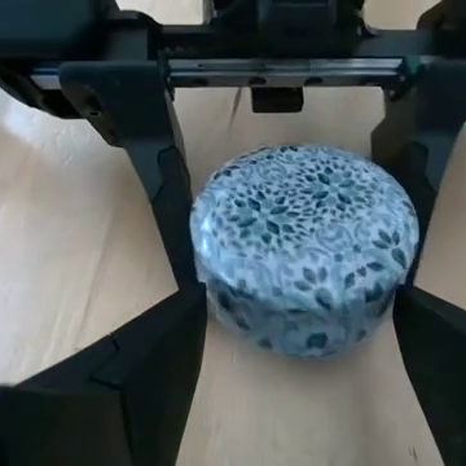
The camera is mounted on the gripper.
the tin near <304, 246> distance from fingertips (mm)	16
